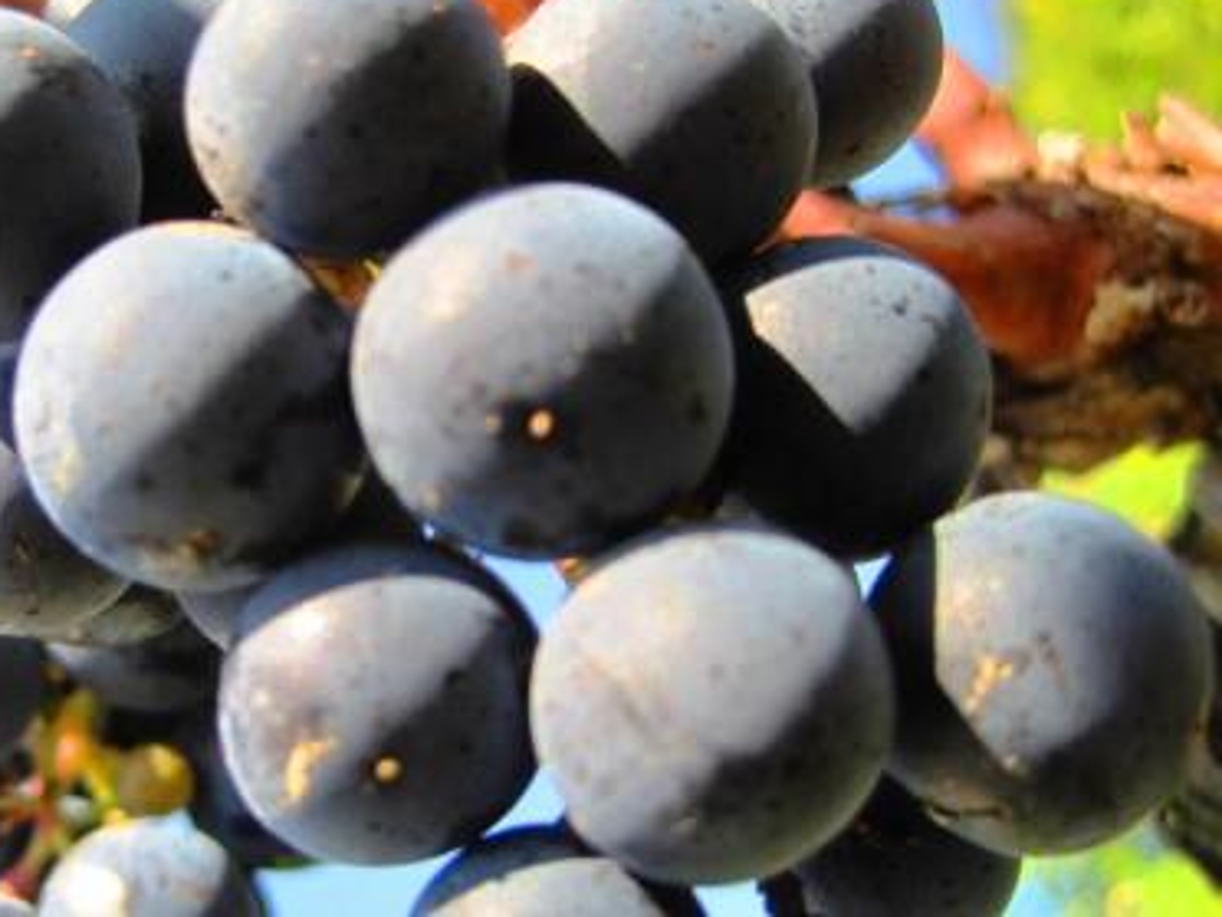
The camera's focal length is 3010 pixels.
Input: Looking at the picture, what's the actual width of the dark purple grape @ 543,373?
Output: 1.4 centimetres
Input: What depth would a depth sensor at the camera report for the dark purple grape @ 543,373?
1: 15.6 centimetres 2: 7.9 centimetres 3: 11.1 centimetres
Output: 3
